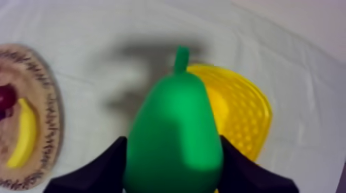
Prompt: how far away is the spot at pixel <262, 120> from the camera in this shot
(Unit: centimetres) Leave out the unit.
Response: 30.2

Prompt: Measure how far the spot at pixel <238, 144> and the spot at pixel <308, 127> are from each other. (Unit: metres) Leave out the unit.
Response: 0.238

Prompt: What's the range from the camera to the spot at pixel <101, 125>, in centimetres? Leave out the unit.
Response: 33.4

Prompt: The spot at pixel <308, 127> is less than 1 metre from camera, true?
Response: yes

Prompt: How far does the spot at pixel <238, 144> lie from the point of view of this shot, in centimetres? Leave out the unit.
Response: 33.3

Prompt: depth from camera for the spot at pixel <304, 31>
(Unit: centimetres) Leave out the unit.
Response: 39.9

